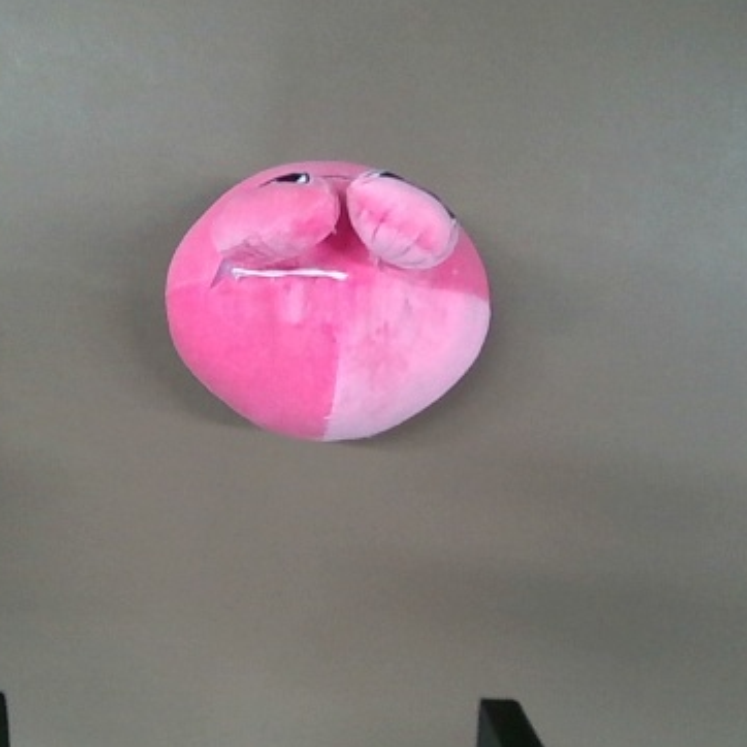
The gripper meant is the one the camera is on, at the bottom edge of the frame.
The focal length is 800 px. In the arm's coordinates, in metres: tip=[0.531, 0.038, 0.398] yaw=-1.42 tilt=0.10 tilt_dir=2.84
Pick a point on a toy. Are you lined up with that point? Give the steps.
Toy: pixel (331, 302)
Spot straight below the gripper: (302, 427)
Gap right in the image ≈ 0.016 m
Gap up in the image ≈ 0.071 m
Image right, in the arm's axes = (cos(yaw), sin(yaw)) = (cos(-1.42), sin(-1.42)) = (0.150, -0.989)
Image up, in the arm's axes = (-sin(yaw), cos(yaw)) = (0.989, 0.150)
Move = gap right × image right + gap up × image up = 0.016 × (0.150, -0.989) + 0.071 × (0.989, 0.150) = (0.073, -0.005) m
Target = tip + move = (0.531, 0.038) + (0.073, -0.005) = (0.604, 0.033) m
Length of the move = √(0.073² + (-0.005)²) = 0.073 m
Lined up (within 0.02 m)? 0.073 ≥ 0.02, so no
